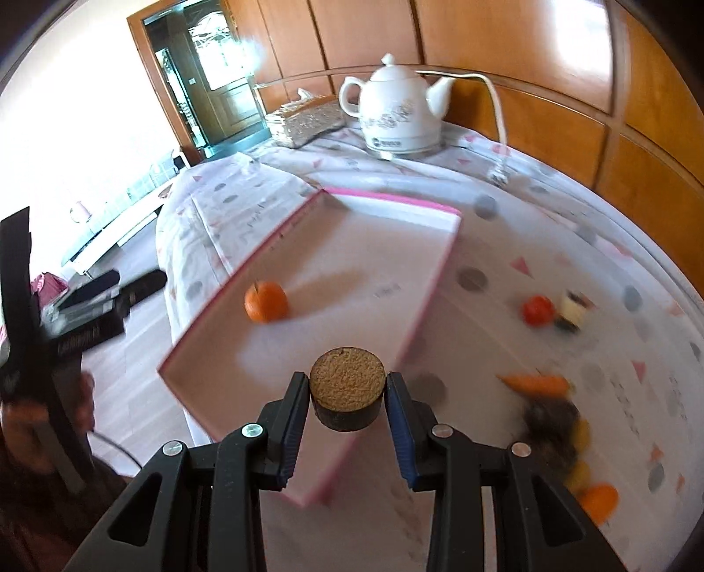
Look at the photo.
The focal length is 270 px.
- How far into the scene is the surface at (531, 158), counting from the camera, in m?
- It's roughly 0.316 m from the lens.
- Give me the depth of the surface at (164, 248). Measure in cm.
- Maybe 44.4 cm.
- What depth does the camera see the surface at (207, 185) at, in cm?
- I'd say 56.2 cm.
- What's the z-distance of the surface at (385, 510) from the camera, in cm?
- About 14.5 cm.
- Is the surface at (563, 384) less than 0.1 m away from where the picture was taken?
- No
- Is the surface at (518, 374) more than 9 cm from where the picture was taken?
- Yes
